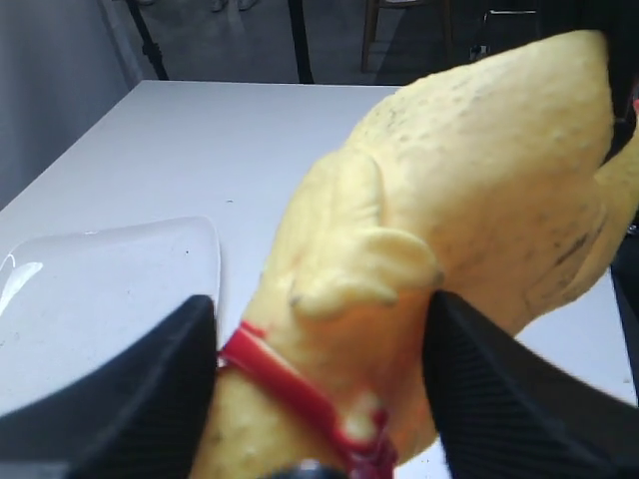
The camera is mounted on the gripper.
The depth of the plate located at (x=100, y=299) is 479 millimeters.
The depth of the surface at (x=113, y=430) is 70 millimeters.
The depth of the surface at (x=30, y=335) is 455 millimeters.
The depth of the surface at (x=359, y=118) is 695 millimeters.
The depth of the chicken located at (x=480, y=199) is 117 millimeters.
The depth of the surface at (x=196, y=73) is 2490 millimeters.
